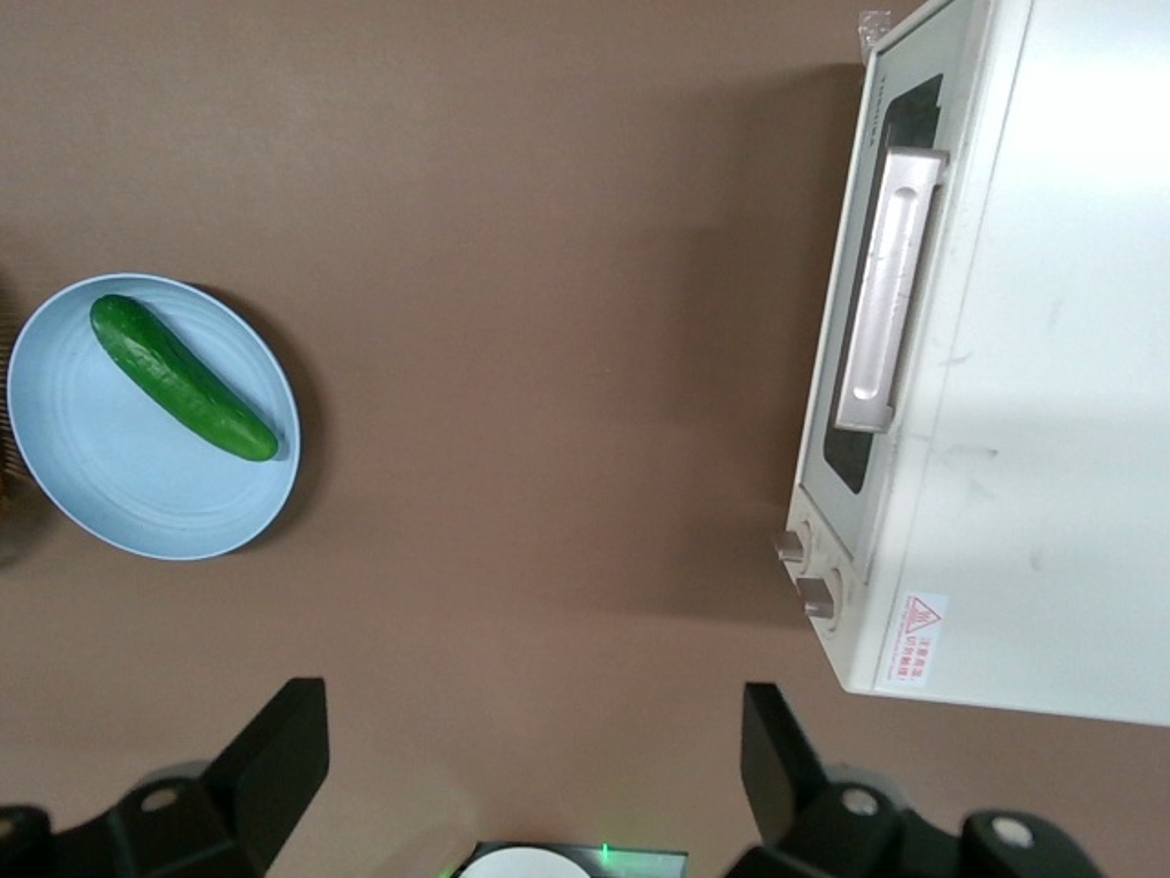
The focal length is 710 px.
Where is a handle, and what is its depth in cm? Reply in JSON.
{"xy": [911, 172], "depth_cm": 31.9}
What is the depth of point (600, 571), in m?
0.587
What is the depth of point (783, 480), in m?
0.561
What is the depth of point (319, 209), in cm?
51.7
